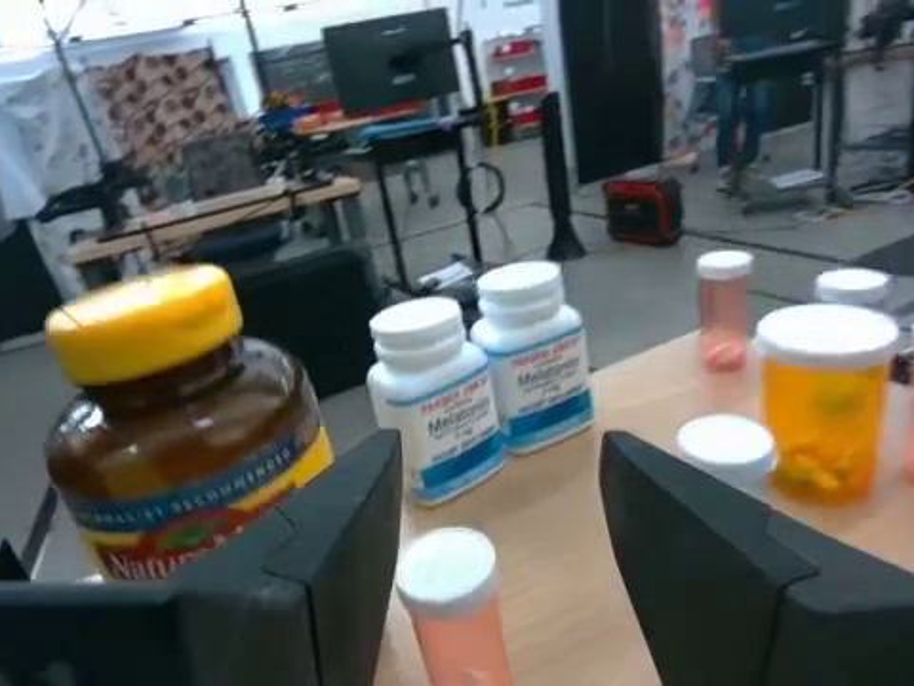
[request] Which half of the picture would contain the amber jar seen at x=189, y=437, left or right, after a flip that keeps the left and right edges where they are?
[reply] left
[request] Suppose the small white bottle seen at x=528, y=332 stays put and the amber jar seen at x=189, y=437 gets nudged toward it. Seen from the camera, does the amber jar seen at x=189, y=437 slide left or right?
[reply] right
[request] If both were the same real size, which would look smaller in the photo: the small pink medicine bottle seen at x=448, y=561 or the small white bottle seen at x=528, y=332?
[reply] the small white bottle
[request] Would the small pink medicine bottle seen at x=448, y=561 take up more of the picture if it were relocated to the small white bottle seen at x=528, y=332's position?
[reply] no
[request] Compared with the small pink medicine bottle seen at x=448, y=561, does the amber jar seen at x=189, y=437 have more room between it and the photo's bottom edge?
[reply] yes
